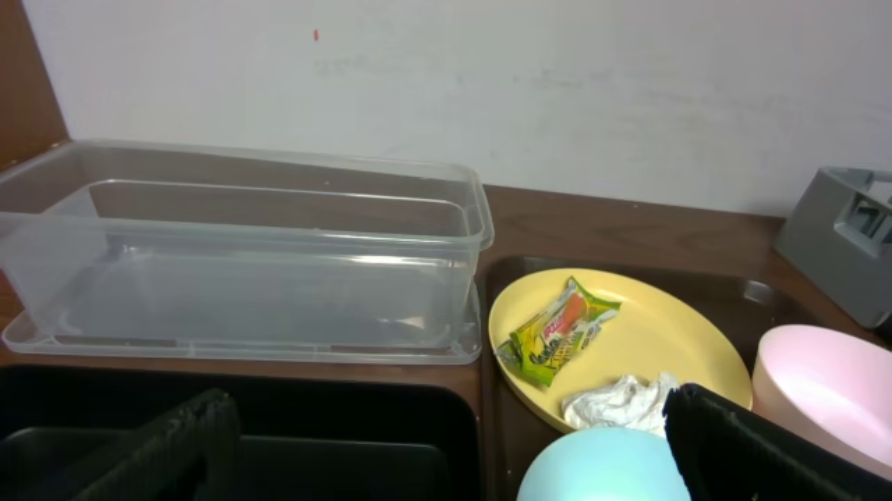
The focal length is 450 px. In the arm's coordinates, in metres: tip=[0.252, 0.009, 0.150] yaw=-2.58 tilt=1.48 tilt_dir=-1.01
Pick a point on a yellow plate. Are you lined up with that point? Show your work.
Yellow plate: at (658, 338)
Where the gripper would land if lowered straight down: below the picture
Error right in the picture ≈ 0.188 m
Error up in the picture ≈ 0.215 m
Picture right, in the arm's axes = (cos(yaw), sin(yaw)) = (cos(-2.58), sin(-2.58)) = (-0.846, -0.533)
Picture up, in the arm's axes = (-sin(yaw), cos(yaw)) = (0.533, -0.846)
Move = error right * picture right + error up * picture up = 0.188 * (-0.846, -0.533) + 0.215 * (0.533, -0.846) = (-0.044, -0.282) m
Goal = tip + move = (0.252, 0.009) + (-0.044, -0.282) = (0.208, -0.273) m
Length of the move = sqrt((-0.044)^2 + (-0.282)^2) = 0.285 m
Lined up (within 0.02 m)? 0.285 >= 0.02, so no
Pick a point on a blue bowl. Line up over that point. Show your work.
Blue bowl: at (605, 464)
Where the gripper would land if lowered straight down: below the picture
Error right in the picture ≈ 0.100 m
Error up in the picture ≈ 0.084 m
Picture right, in the arm's axes = (cos(yaw), sin(yaw)) = (cos(-2.58), sin(-2.58)) = (-0.846, -0.533)
Picture up, in the arm's axes = (-sin(yaw), cos(yaw)) = (0.533, -0.846)
Move = error right * picture right + error up * picture up = 0.100 * (-0.846, -0.533) + 0.084 * (0.533, -0.846) = (-0.040, -0.124) m
Goal = tip + move = (0.252, 0.009) + (-0.040, -0.124) = (0.212, -0.115) m
Length of the move = sqrt((-0.040)^2 + (-0.124)^2) = 0.130 m
Lined up to begin with (within 0.02 m)? 0.130 >= 0.02, so no
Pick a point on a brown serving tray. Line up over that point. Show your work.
Brown serving tray: at (742, 304)
Where the gripper would land if lowered straight down: below the picture
Error right in the picture ≈ 0.295 m
Error up in the picture ≈ 0.275 m
Picture right, in the arm's axes = (cos(yaw), sin(yaw)) = (cos(-2.58), sin(-2.58)) = (-0.846, -0.533)
Picture up, in the arm's axes = (-sin(yaw), cos(yaw)) = (0.533, -0.846)
Move = error right * picture right + error up * picture up = 0.295 * (-0.846, -0.533) + 0.275 * (0.533, -0.846) = (-0.103, -0.390) m
Goal = tip + move = (0.252, 0.009) + (-0.103, -0.390) = (0.149, -0.381) m
Length of the move = sqrt((-0.103)^2 + (-0.390)^2) = 0.403 m
Lined up to begin with (within 0.02 m)? 0.403 >= 0.02, so no
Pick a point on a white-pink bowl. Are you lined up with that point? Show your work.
White-pink bowl: at (823, 375)
Where the gripper would land if lowered straight down: below the picture
Error right in the picture ≈ 0.284 m
Error up in the picture ≈ 0.166 m
Picture right, in the arm's axes = (cos(yaw), sin(yaw)) = (cos(-2.58), sin(-2.58)) = (-0.846, -0.533)
Picture up, in the arm's axes = (-sin(yaw), cos(yaw)) = (0.533, -0.846)
Move = error right * picture right + error up * picture up = 0.284 * (-0.846, -0.533) + 0.166 * (0.533, -0.846) = (-0.152, -0.292) m
Goal = tip + move = (0.252, 0.009) + (-0.152, -0.292) = (0.100, -0.283) m
Length of the move = sqrt((-0.152)^2 + (-0.292)^2) = 0.329 m
Lined up (within 0.02 m)? 0.329 >= 0.02, so no
